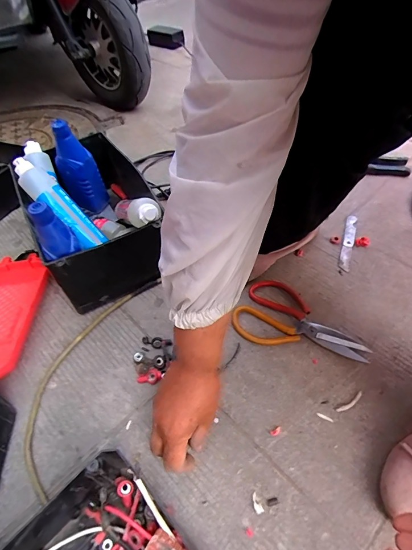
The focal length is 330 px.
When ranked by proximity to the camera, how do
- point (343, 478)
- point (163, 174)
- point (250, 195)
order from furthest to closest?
1. point (163, 174)
2. point (343, 478)
3. point (250, 195)

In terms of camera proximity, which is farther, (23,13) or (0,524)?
(23,13)

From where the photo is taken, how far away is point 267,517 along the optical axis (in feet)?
1.209

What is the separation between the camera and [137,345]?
51.0cm

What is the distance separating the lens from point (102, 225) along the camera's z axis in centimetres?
61.8

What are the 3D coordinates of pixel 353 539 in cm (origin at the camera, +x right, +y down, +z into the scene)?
(15.7, 28.2, 35.2)

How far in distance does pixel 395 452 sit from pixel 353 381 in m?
0.097

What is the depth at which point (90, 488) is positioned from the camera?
36.9cm

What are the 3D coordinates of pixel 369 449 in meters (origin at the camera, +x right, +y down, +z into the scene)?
(0.200, 0.214, 0.404)

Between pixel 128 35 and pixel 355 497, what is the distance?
1019mm

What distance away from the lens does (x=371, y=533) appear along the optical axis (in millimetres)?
353

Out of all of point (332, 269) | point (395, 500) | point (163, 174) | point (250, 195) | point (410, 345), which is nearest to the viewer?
point (250, 195)

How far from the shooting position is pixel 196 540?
1.193 ft

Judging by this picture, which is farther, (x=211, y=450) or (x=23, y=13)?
(x=23, y=13)

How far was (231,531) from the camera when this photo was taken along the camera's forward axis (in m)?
0.365

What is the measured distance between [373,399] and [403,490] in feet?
0.365

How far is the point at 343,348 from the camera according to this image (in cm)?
48.5

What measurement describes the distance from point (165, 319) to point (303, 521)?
1.038 feet

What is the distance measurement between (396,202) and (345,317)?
0.314 meters

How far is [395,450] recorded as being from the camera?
380 millimetres

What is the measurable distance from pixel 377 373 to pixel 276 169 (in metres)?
0.343

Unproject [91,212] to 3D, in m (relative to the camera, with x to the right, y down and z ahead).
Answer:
(-0.229, -0.125, 0.660)

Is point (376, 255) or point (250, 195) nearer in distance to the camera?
point (250, 195)
